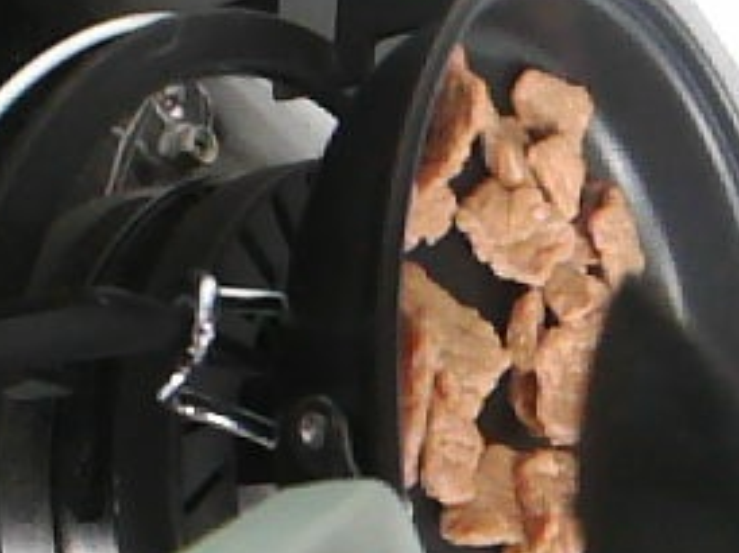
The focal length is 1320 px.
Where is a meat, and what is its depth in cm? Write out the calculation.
Pixel: (511, 225)
Opposite edges: (477, 190), (552, 271)
Apparent size = sqrt((552 - 477)**2 + (271 - 190)**2) = 110 px
Physical size ~ 1.9 cm
Distance from the camera = focal length * physical size / apparent size = 1320 * 1.9 / 110 = 22.8 cm
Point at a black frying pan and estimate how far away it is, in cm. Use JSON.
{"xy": [565, 9], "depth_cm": 23.9}
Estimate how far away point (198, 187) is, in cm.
20.2
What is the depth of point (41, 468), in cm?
20.3
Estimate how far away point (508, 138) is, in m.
0.235
